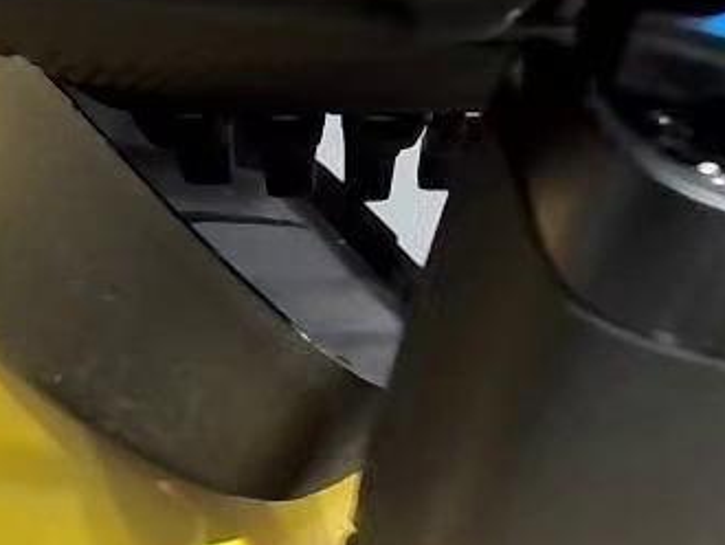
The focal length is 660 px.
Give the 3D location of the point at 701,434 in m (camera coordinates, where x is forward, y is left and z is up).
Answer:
(0.062, -0.031, -0.014)

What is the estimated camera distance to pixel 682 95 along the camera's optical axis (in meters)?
0.06

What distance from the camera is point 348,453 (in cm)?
11.9

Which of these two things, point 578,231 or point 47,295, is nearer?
point 578,231

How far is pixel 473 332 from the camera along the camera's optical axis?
6.5 centimetres

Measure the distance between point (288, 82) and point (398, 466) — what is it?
46 mm

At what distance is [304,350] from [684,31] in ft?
0.23

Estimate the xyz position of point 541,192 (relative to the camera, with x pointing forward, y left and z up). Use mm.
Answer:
(57, -15, 7)

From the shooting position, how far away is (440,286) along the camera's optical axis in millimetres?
68

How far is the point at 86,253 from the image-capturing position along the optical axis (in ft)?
0.38

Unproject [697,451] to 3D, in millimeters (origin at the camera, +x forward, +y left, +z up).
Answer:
(63, -31, -16)

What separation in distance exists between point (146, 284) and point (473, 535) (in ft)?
0.23

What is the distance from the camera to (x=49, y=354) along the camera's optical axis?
12.0 centimetres

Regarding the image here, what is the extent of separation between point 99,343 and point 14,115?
0.04 metres

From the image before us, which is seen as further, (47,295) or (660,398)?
(47,295)

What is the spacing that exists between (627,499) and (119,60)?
0.07 m

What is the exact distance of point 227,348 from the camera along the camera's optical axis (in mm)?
112

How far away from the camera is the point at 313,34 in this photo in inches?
2.28

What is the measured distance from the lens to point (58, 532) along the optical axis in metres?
0.11

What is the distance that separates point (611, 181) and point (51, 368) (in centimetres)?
10.5

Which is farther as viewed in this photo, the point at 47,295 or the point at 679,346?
the point at 47,295
